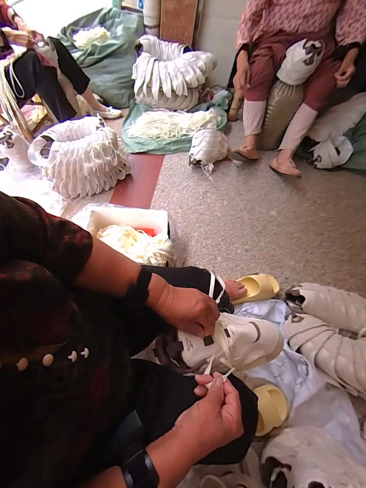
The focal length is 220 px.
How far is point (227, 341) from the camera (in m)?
0.386
